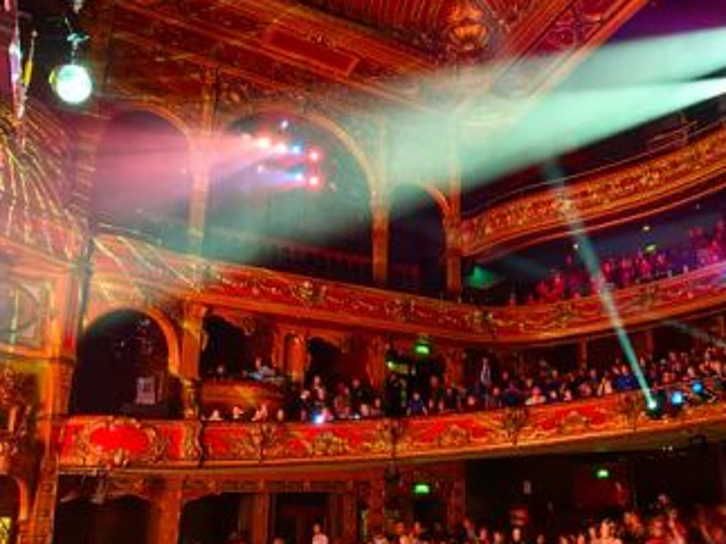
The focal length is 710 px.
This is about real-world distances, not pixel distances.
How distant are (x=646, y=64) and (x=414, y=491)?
1191 centimetres

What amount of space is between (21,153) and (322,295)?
20.9 ft

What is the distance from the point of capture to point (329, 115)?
2035 cm

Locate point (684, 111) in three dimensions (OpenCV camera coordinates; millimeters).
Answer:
(8320, -4198, 17595)

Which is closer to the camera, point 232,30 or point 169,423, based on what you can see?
point 169,423

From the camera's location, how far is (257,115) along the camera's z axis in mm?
20230

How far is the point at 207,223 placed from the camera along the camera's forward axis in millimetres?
19178

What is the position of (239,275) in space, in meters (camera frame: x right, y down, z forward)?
(-2.60, 0.16, 17.18)

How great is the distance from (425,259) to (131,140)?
26.2ft

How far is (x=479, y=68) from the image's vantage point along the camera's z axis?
18251 mm

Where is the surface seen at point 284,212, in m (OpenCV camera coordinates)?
(-1.92, -1.53, 20.63)

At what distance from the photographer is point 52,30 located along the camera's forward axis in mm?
15839

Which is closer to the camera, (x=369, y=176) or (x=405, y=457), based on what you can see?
(x=405, y=457)

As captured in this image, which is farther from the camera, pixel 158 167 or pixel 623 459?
pixel 158 167

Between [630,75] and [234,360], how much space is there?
1219 centimetres

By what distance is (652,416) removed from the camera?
12.4 m

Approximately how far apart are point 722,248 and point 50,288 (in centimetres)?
1428

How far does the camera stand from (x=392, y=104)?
67.0 feet

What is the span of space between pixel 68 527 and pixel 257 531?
3.76 meters

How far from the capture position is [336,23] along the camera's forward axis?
57.9ft

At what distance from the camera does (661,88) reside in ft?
58.5
